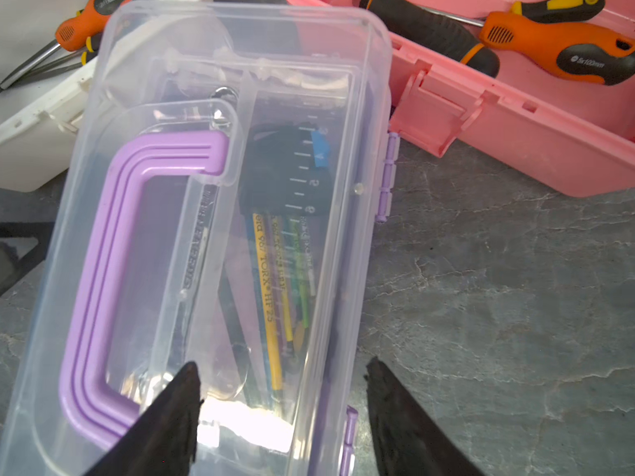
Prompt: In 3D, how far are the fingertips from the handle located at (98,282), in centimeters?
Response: around 8.7 cm

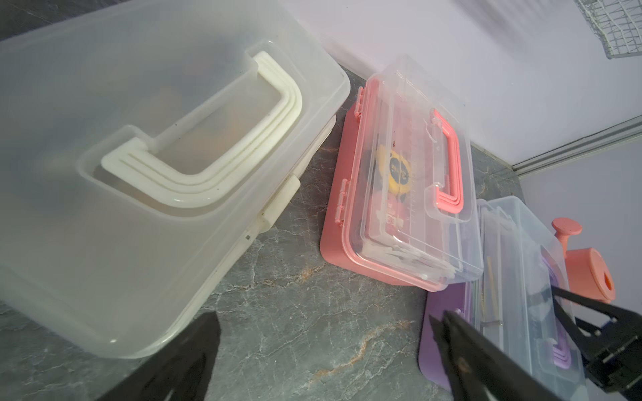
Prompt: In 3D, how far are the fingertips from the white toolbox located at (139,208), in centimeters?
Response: around 10.7 cm

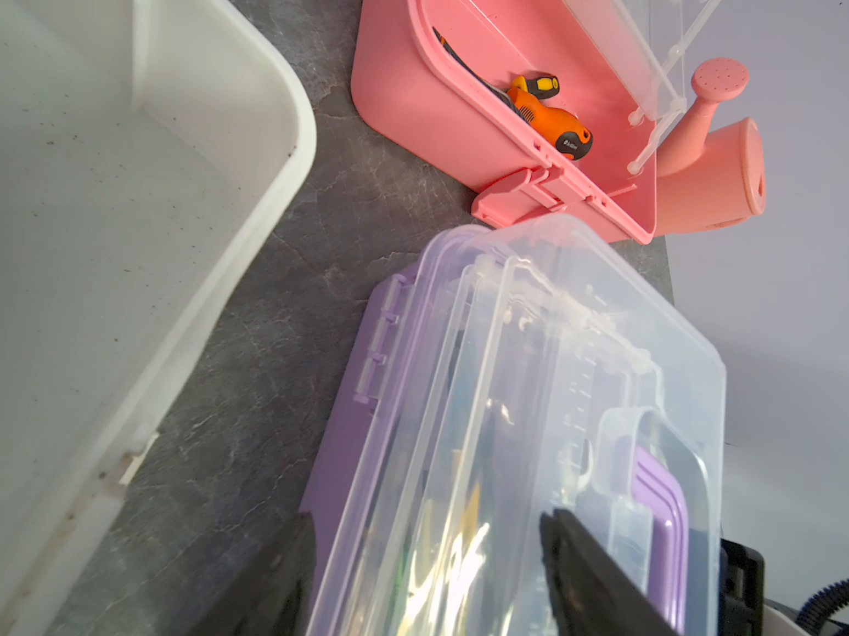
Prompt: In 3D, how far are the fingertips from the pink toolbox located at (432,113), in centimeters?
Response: around 18.3 cm

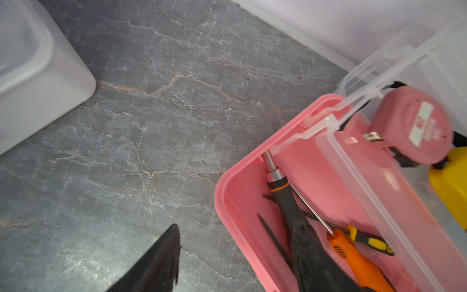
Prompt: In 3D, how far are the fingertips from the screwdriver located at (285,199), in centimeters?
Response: around 10.8 cm

